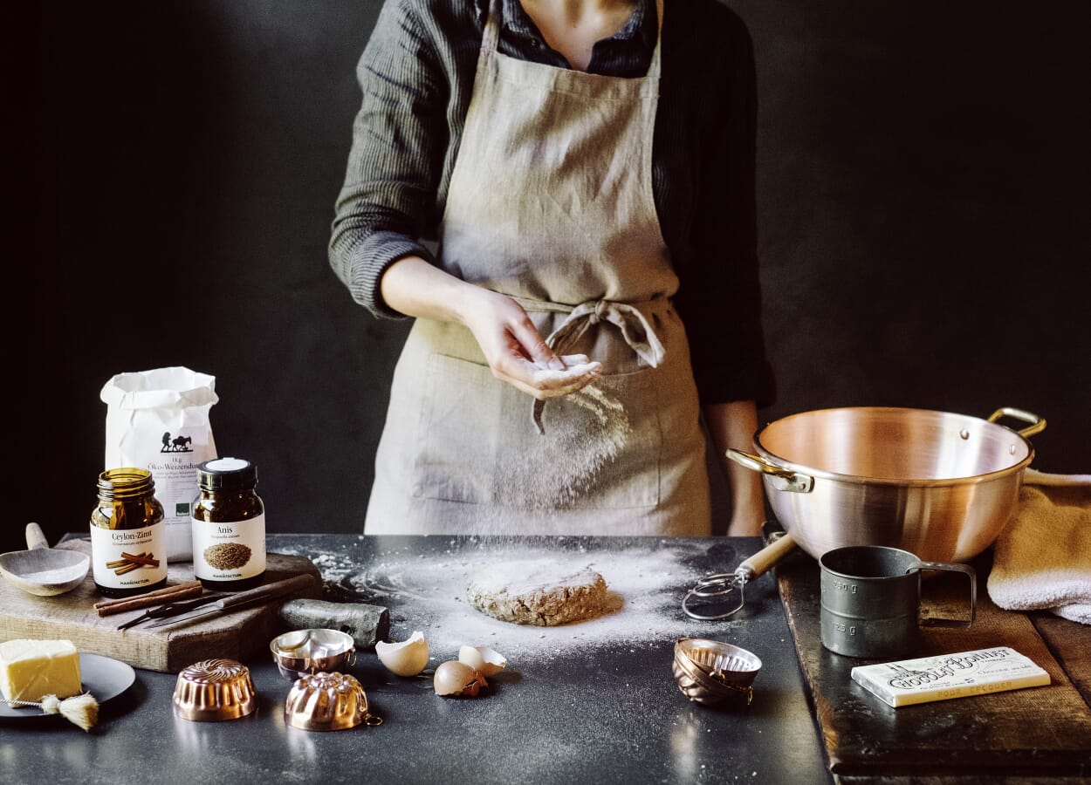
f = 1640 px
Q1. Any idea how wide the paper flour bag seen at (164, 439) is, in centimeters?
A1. 11.2 centimeters

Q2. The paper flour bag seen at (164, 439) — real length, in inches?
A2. 8.1 inches

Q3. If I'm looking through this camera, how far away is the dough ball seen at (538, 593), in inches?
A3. 68.5 inches

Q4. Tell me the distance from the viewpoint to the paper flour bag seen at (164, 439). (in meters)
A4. 1.752 meters

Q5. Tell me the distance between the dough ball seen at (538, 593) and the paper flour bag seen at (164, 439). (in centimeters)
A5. 43.1 centimeters

